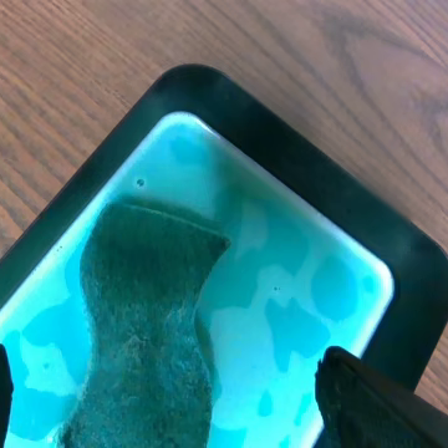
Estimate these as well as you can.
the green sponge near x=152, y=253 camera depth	7.3 inches
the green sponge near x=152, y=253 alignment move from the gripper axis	Left 0.2 inches, down 0.8 inches
